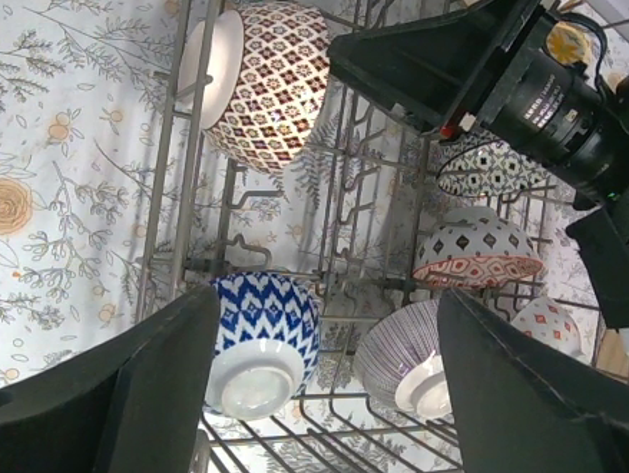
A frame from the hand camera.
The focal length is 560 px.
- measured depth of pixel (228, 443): 0.48 m
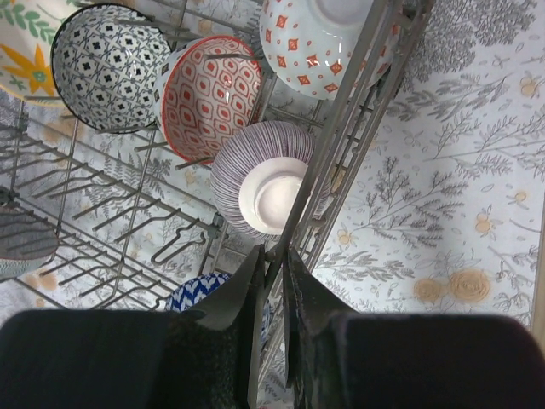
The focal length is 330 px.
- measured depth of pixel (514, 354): 0.03 m
